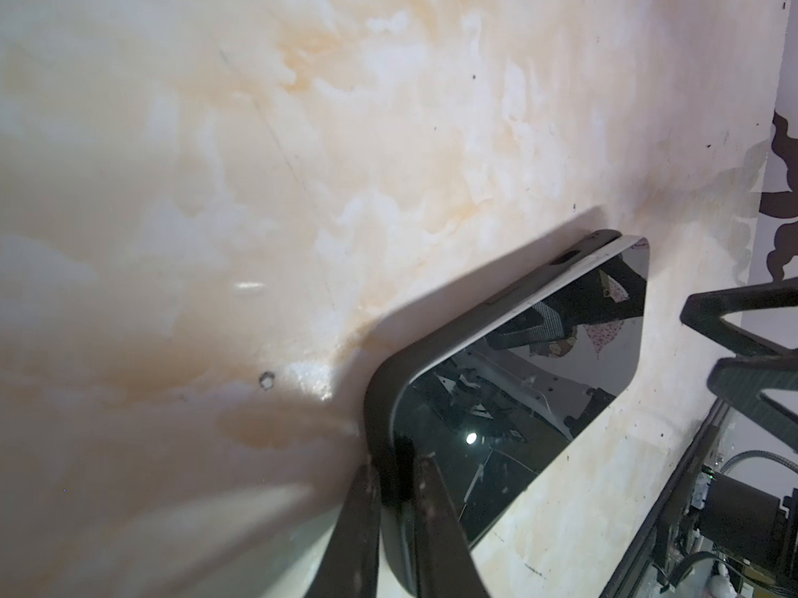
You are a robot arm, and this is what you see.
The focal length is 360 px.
Say the move that gets the fingers lined up with the dark phone case at [403, 367]. A rough figure will do.

right: 4 mm; up: 28 mm

Find the depth of the dark phone case at [403, 367]. A rough figure will do.

92 mm

